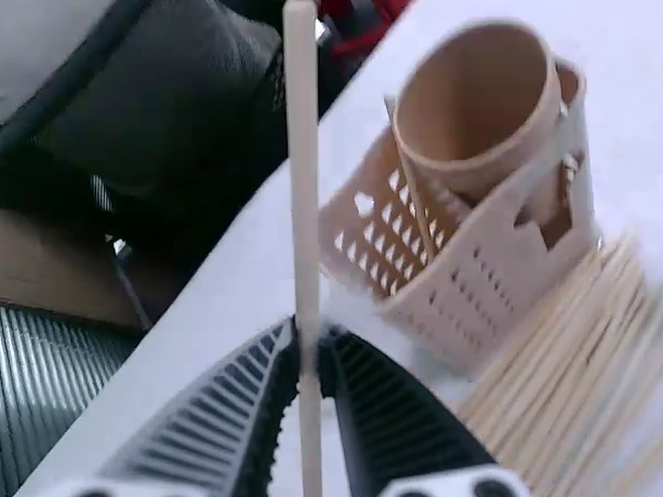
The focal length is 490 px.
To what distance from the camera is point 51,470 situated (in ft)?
1.729

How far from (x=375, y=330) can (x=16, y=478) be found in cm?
70.2

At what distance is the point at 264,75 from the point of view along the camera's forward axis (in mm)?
747

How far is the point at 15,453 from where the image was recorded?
799mm

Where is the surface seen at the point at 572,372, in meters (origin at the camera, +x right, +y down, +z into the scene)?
(0.151, 0.077, 0.307)

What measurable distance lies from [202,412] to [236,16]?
0.682 meters

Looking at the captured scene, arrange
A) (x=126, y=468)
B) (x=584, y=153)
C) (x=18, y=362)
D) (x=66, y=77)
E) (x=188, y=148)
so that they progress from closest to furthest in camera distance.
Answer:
(x=126, y=468) < (x=584, y=153) < (x=66, y=77) < (x=188, y=148) < (x=18, y=362)

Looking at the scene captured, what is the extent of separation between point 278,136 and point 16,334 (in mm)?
675

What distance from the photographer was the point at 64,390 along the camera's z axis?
3.190 feet

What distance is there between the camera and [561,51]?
1.306 feet

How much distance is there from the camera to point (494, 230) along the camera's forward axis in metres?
0.237

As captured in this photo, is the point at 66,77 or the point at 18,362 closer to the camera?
the point at 66,77

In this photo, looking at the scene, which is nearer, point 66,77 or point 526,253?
point 526,253

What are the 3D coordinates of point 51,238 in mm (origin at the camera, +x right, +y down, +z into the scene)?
(-716, -26, 1252)

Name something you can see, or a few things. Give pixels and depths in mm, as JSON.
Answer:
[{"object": "single wooden chopstick", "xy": [300, 169], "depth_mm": 109}, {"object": "basket", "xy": [460, 278], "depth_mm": 248}]

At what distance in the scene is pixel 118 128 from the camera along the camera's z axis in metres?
0.612

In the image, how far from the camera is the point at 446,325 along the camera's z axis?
0.274 meters

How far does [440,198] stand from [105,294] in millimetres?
1165
